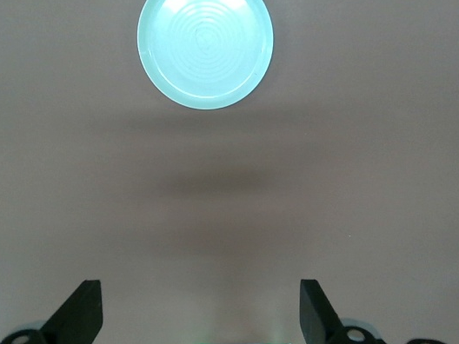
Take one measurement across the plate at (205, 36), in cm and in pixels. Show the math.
Actual size ≈ 18.4 cm
Edges: (137, 37), (272, 37)
Apparent size = 272 - 137 = 135 px
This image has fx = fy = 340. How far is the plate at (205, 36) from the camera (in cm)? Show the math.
Distance = focal length × actual size / apparent size = 340 × 18.4 / 135 = 46.3 cm
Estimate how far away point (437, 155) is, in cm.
52.4
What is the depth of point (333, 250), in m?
0.579
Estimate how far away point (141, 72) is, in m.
0.483
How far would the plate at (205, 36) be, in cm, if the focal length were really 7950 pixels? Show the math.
Distance = focal length × actual size / apparent size = 7950 × 18.4 / 135 = 1083.6 cm
